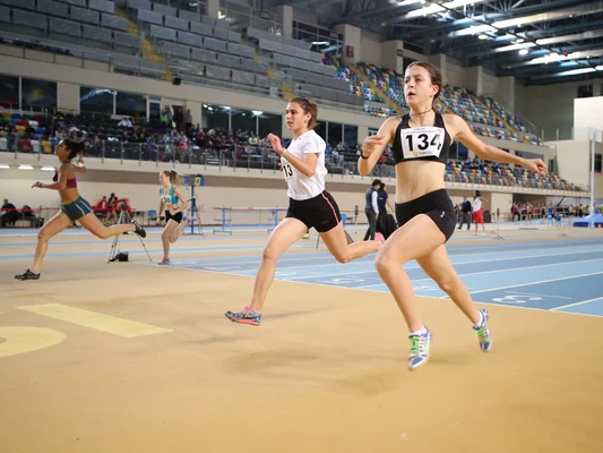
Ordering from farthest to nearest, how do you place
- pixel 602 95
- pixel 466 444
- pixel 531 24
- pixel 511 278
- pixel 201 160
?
pixel 602 95 > pixel 531 24 > pixel 201 160 > pixel 511 278 > pixel 466 444

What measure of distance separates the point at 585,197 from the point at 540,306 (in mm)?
61913

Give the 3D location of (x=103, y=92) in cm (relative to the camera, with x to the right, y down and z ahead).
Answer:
(-1013, -686, 3301)

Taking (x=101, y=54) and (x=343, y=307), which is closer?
(x=343, y=307)

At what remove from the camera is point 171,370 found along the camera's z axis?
4.60 m

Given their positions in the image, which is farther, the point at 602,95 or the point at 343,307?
the point at 602,95

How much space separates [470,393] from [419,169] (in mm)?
1725

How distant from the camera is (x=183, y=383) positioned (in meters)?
4.27

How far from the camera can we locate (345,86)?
4701 cm

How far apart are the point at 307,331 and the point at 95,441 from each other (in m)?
3.18

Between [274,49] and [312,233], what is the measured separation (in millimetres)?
21267

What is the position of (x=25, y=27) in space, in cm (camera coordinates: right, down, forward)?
(-1331, -958, 3116)

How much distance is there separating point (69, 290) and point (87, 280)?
1241 millimetres

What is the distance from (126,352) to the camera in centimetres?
515

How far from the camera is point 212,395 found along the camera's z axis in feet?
13.1

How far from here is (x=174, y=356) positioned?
507 cm

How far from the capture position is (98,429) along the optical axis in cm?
333

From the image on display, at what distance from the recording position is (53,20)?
32330mm

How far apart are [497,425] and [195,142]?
105 feet

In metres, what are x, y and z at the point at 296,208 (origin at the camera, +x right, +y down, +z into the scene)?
(-0.04, -0.17, 6.33)

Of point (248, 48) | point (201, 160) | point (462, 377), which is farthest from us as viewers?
point (248, 48)

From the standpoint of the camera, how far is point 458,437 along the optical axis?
3.24m

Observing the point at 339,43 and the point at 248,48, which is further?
the point at 339,43
